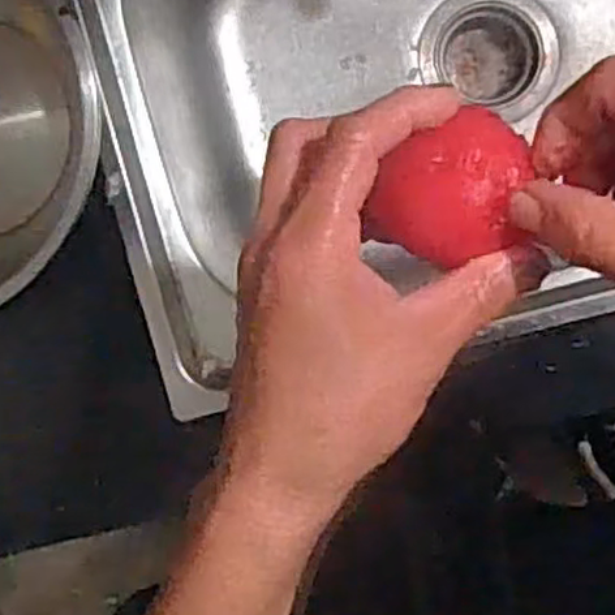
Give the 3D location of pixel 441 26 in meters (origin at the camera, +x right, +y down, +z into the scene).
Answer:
(0.107, -0.226, 0.706)

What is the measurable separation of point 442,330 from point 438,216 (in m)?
0.039

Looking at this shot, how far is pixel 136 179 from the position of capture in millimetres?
559

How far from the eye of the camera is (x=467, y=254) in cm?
31.1

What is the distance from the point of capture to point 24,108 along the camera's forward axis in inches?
22.35

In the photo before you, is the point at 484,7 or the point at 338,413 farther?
the point at 484,7

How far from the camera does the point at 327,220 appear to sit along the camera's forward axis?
284mm

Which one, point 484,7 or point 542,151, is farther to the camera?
point 484,7

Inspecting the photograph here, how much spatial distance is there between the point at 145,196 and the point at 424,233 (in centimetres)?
29.5

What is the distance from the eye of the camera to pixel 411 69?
2.340 ft

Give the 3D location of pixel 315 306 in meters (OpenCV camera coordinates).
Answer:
(0.003, -0.001, 0.283)

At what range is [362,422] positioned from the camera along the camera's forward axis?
0.289m

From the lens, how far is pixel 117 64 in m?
0.564

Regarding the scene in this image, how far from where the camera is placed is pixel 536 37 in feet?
2.284

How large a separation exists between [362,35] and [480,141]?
44.0 centimetres

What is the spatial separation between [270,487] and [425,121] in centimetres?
12.7

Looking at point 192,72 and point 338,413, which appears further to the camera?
point 192,72

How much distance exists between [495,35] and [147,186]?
341 mm

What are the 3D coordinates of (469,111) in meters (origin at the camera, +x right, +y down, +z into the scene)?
(0.057, -0.069, 0.311)

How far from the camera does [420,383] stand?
296 millimetres

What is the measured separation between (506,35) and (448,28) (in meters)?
0.054
